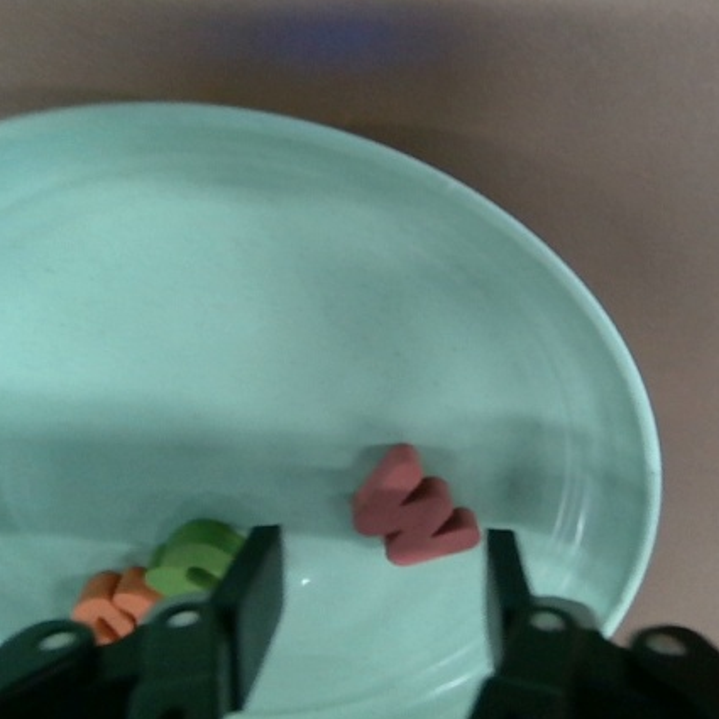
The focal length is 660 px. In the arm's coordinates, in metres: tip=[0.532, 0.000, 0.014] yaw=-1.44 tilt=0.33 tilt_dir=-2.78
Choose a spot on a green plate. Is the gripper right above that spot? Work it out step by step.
Green plate: at (225, 307)
Spot straight below the gripper: (386, 546)
Offset right in the picture ≈ -0.034 m
Offset up in the picture ≈ 0.066 m
Picture right, in the arm's axes = (cos(yaw), sin(yaw)) = (cos(-1.44), sin(-1.44)) = (0.130, -0.991)
Picture up, in the arm's axes = (-sin(yaw), cos(yaw)) = (0.991, 0.130)
Move = offset right × picture right + offset up × picture up = -0.034 × (0.130, -0.991) + 0.066 × (0.991, 0.130) = (0.061, 0.042) m
New position = tip + move = (0.532, 0.000) + (0.061, 0.042) = (0.593, 0.042) m
Distance to move = √(0.061² + 0.042²) = 0.074 m
Lined up (within 0.02 m)? 0.074 ≥ 0.02, so no
